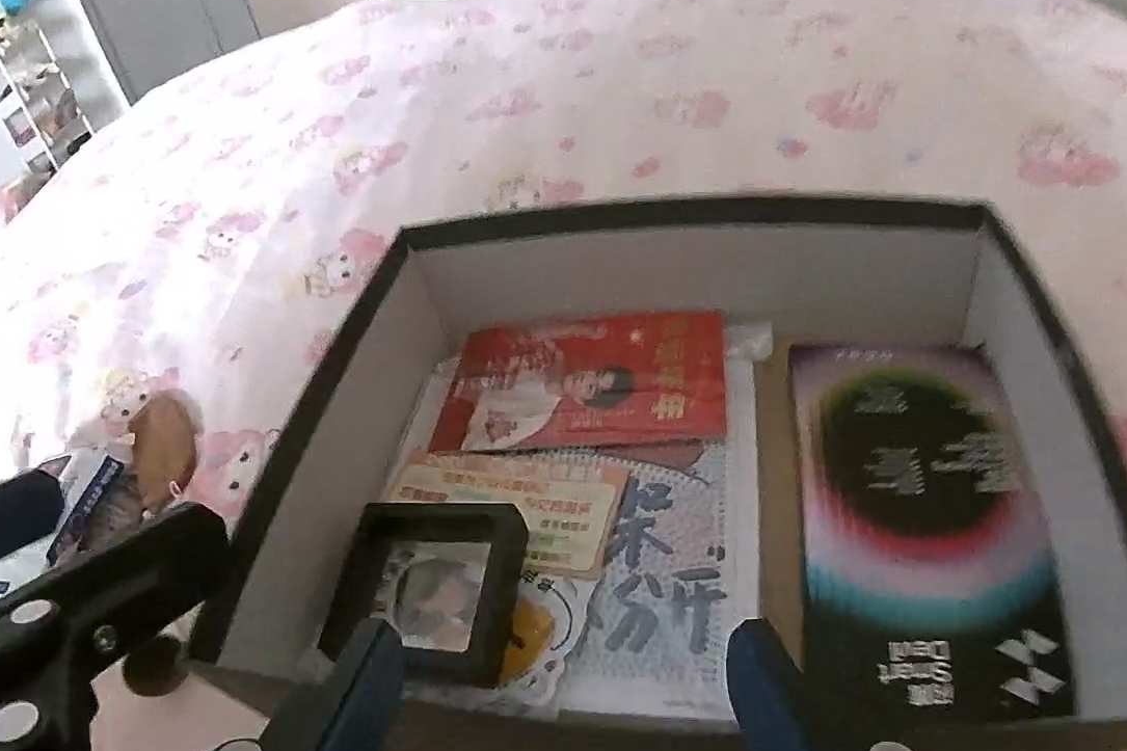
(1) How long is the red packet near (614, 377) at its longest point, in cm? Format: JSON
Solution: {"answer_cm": 13.2}
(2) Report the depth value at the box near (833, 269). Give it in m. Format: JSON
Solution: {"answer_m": 0.275}
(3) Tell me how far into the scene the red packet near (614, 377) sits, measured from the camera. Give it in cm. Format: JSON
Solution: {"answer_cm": 29.4}
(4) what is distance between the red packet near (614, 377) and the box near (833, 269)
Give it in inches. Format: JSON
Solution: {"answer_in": 4.7}
